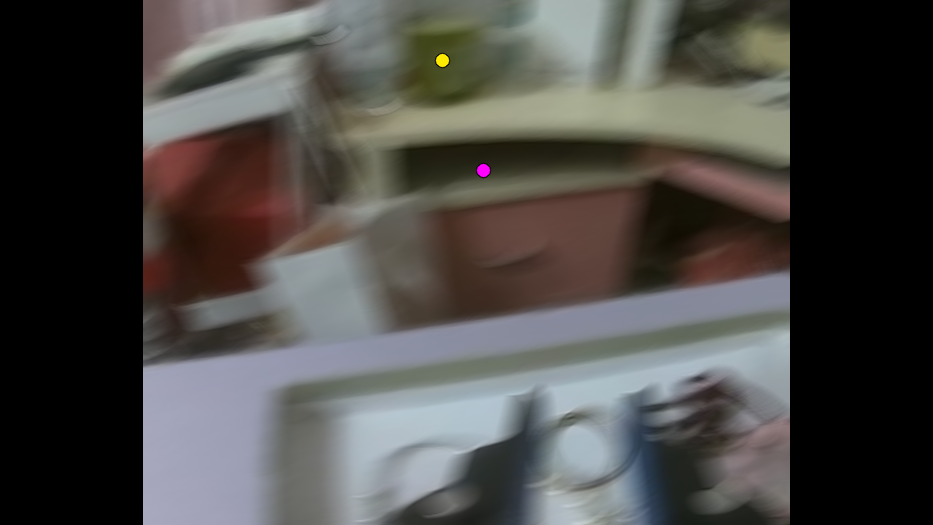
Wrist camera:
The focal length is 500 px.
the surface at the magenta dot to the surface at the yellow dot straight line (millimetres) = 155
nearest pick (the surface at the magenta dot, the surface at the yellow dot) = surface at the yellow dot
